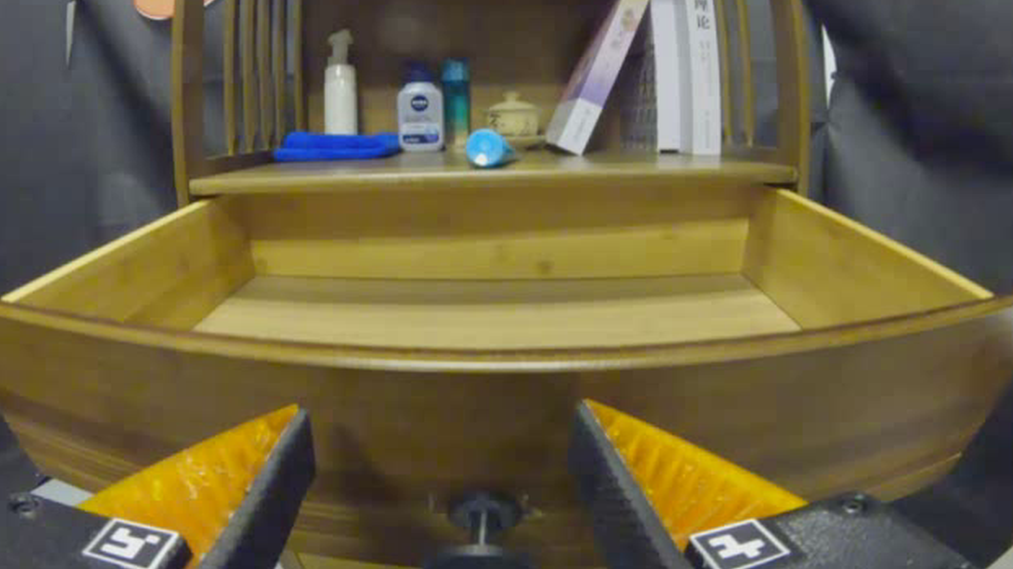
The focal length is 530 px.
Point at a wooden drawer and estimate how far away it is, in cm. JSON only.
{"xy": [433, 308], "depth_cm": 42.7}
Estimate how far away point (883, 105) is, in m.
0.703
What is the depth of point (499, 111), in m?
0.651
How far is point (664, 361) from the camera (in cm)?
13.4
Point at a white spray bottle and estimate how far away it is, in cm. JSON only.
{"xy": [340, 80], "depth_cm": 68.3}
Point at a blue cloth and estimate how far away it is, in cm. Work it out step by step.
Position in the image: (310, 145)
Edge pixels: (281, 145), (398, 145)
Apparent size = 398 − 281 = 117 px
True size ≈ 14.1 cm
Depth = focal length × true size / apparent size = 530 × 14.1 / 117 = 63.9 cm
